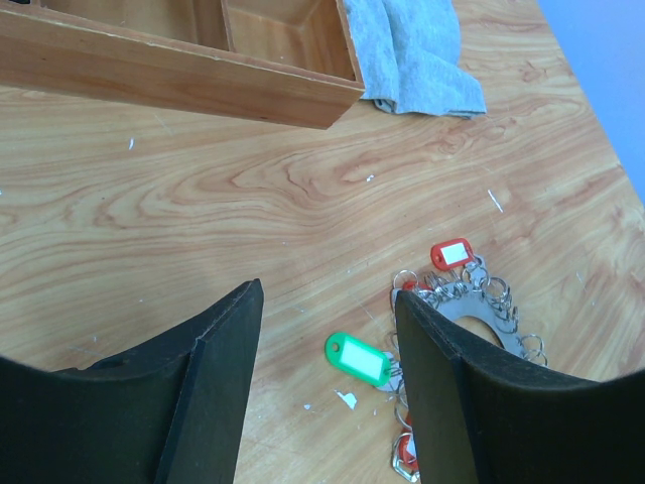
Measured against the wooden tray at pixel column 254, row 59, the red tag at pixel column 450, row 254 falls to the right in the image.
the location of the green tag at pixel column 348, row 353 relative to the red tag at pixel column 450, row 254, in camera left/right, up/down, forward/back: 8.8 cm left, 5.8 cm down and 8.1 cm back
Compared with the wooden tray at pixel column 254, row 59, the grey cloth at pixel column 406, row 39 is, in distance from the camera, farther.
If the grey cloth at pixel column 406, row 39 were picked up and set down at the wooden tray at pixel column 254, row 59, it would have traveled across the image to the left.
Looking at the image, the wooden tray at pixel column 254, row 59 is positioned relative to the red tag at pixel column 450, row 254 in this vertical direction: up.
